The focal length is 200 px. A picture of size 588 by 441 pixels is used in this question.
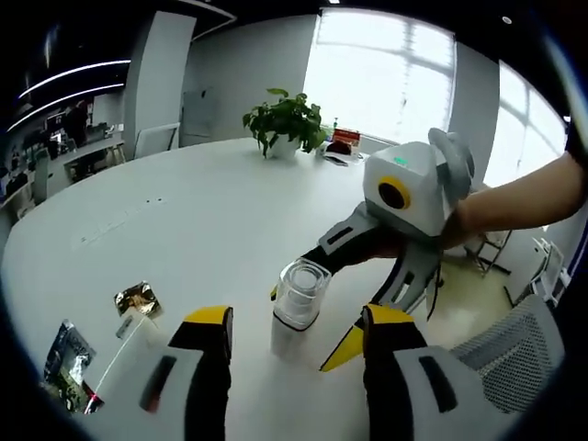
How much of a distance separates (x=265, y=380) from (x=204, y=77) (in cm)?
379.2

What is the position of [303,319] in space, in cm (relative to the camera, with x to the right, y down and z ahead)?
(0.3, 6.6, 11.8)

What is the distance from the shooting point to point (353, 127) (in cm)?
205.5

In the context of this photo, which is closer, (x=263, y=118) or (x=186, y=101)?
(x=263, y=118)

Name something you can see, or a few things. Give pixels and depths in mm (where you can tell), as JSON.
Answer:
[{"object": "dark sachet", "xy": [66, 354]}, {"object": "gold sachet", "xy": [136, 299]}, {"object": "white table", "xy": [184, 230], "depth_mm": 317}, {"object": "white tube", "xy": [124, 354]}, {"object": "clear-capped bottle", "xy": [295, 307]}, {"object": "potted plant", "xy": [287, 124], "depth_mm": 737}]

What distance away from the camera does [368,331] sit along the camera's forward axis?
0.081m

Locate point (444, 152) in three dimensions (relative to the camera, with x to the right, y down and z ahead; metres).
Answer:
(0.101, -0.047, 0.100)

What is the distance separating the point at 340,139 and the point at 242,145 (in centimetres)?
76.0

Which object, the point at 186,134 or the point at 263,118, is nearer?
the point at 263,118

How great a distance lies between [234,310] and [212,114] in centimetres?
330.1

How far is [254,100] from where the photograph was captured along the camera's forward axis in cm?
231.1

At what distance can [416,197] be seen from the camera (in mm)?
106

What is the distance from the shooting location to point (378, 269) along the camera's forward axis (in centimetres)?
31.0

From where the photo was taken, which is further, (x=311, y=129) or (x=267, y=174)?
(x=311, y=129)

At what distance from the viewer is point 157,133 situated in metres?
0.821

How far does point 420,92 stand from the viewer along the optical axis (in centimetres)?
151.5

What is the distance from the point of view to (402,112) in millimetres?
1729

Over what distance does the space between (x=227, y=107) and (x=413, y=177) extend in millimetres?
3154
